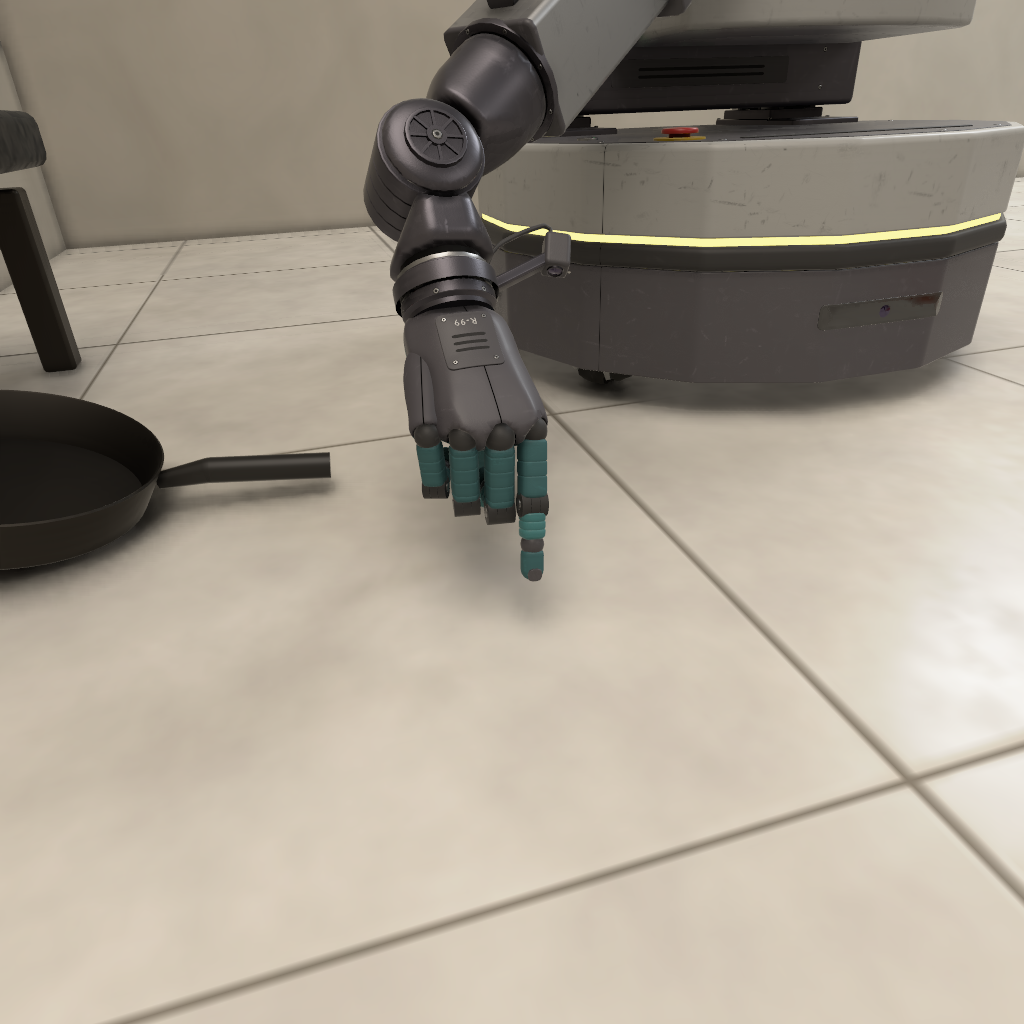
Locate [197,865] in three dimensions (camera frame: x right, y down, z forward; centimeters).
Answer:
(-13.5, 15.2, 31.2)

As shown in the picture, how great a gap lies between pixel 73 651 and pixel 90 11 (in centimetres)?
194.4

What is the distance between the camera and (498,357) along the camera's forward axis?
0.417 metres

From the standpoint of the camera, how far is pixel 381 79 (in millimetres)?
1949

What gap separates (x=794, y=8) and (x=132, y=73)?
1740 mm

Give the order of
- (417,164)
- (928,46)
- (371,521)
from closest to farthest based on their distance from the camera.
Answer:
1. (417,164)
2. (371,521)
3. (928,46)

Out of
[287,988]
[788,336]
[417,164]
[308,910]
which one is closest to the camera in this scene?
[287,988]

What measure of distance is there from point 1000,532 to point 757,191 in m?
0.345

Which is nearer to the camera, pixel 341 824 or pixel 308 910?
pixel 308 910

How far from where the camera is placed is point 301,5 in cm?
182.6

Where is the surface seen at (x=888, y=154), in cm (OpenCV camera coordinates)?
(32.3, -30.7, 62.1)

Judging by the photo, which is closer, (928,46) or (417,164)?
(417,164)

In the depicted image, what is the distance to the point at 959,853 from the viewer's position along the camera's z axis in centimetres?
30.4

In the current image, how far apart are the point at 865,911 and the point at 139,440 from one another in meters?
0.623

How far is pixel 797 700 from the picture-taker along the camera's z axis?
385 mm

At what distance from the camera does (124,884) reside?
30.5cm

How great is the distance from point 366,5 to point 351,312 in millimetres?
1197

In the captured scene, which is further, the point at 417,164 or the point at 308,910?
the point at 417,164

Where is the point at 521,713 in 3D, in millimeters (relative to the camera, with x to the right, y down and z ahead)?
(5, 107, 383)

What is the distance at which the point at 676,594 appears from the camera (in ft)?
1.548

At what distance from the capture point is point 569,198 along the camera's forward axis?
0.708 meters

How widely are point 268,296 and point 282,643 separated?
3.410ft

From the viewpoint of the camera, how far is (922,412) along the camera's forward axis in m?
0.728
